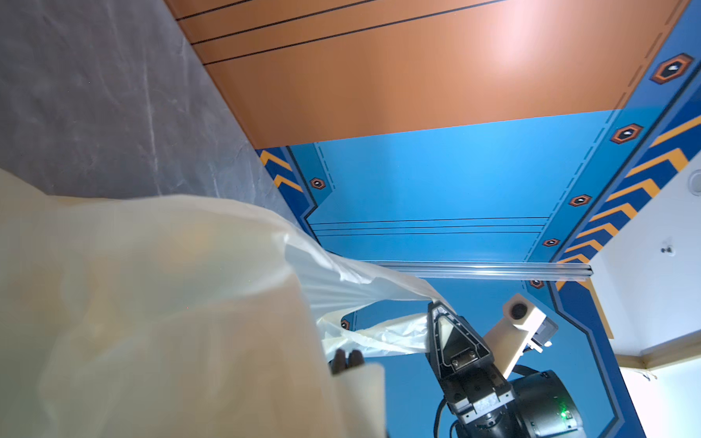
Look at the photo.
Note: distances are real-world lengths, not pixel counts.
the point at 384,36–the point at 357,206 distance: 451mm
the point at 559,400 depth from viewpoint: 301mm
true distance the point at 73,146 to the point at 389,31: 461mm
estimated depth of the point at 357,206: 814mm
